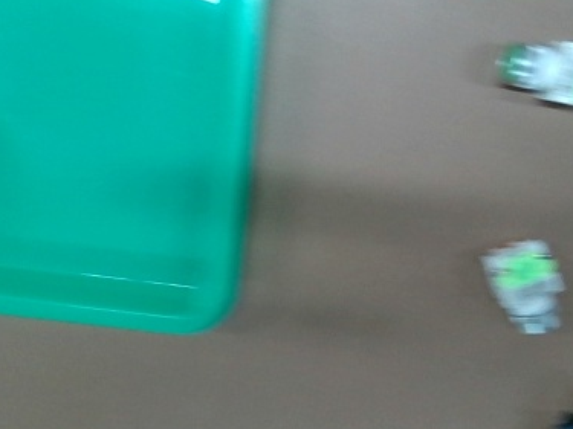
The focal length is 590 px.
Find the tray and give the pixel.

(12,103)

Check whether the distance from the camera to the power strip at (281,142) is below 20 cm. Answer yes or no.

I can't answer that: there isn't a power strip in the photo.

